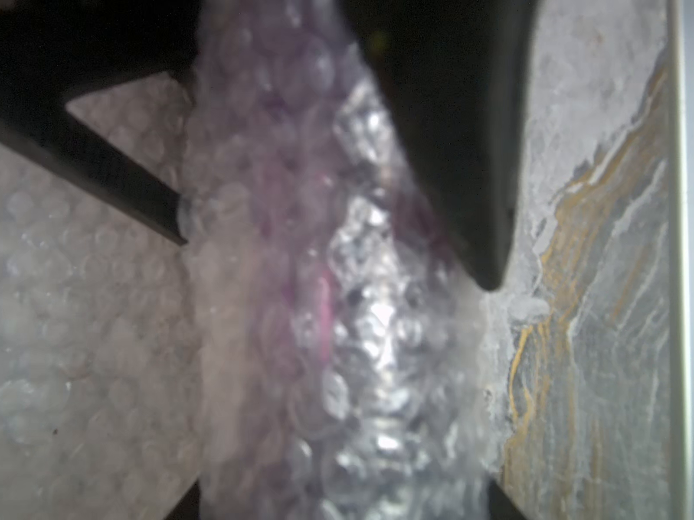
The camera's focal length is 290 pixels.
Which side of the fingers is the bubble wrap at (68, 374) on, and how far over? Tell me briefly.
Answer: Looks like 89 millimetres to the left.
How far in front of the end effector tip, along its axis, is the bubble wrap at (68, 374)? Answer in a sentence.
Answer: That'd be 7 millimetres.
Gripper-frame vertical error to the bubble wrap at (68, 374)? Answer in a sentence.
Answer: Move 16 millimetres up.
